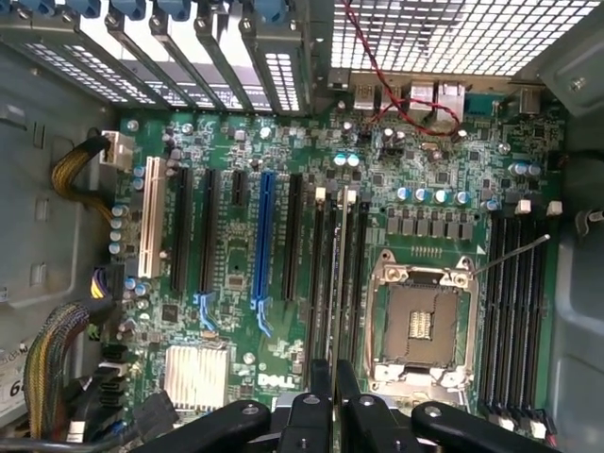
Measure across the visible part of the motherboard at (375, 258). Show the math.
Physical span ~ 32.3 cm
Edges: (112, 256), (555, 260)
Span in the image = sqrt((555 - 112)**2 + (260 - 256)**2) = 443 px
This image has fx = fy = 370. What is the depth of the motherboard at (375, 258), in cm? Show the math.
Depth = focal length * physical span / span in the image = 370 * 32.3 / 443 = 27.0 cm
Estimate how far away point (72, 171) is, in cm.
21.1
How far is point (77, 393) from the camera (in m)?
0.270
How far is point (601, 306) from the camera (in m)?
0.222
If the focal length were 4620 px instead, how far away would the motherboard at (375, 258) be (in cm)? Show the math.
Depth = focal length * physical span / span in the image = 4620 * 32.3 / 443 = 336.9 cm
